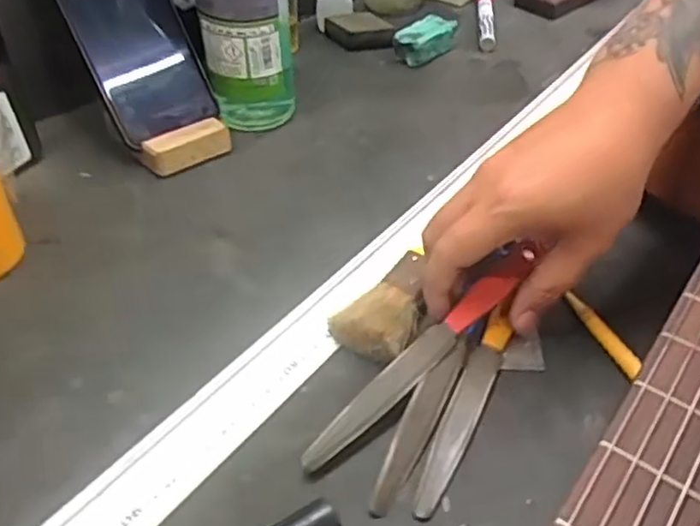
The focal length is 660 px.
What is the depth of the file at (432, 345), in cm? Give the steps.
Edge pixels: (304, 472), (530, 245)
Physical size ≈ 16.5 cm
Apparent size = √((530 − 304)² + (472 − 245)²) = 320 px
Distance = focal length × physical size / apparent size = 660 × 16.5 / 320 = 34.0 cm
